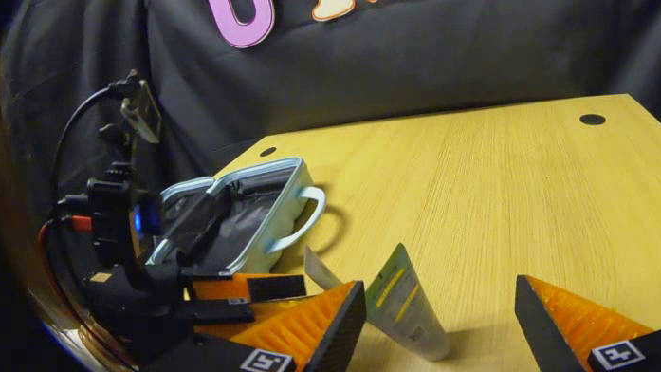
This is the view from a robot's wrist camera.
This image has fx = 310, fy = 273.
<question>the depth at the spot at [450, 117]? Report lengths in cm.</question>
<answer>67.2</answer>
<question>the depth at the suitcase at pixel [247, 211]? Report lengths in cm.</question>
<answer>61.5</answer>
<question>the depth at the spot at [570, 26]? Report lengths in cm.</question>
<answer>43.1</answer>
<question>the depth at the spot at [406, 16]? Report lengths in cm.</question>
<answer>60.4</answer>
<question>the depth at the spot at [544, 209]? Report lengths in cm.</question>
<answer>31.4</answer>
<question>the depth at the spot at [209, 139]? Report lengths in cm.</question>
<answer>116.7</answer>
